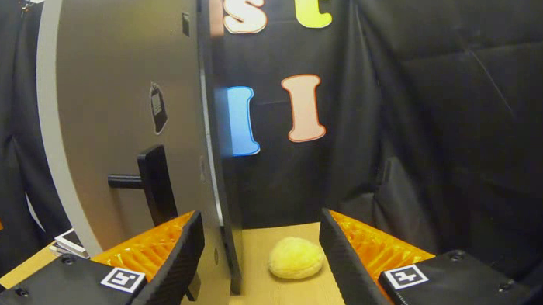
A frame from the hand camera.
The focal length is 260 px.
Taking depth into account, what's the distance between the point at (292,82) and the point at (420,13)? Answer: 58.2 cm.
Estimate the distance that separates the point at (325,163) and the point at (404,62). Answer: 56.4 cm.
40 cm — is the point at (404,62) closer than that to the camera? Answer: No.
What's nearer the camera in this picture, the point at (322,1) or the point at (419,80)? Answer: The point at (419,80).
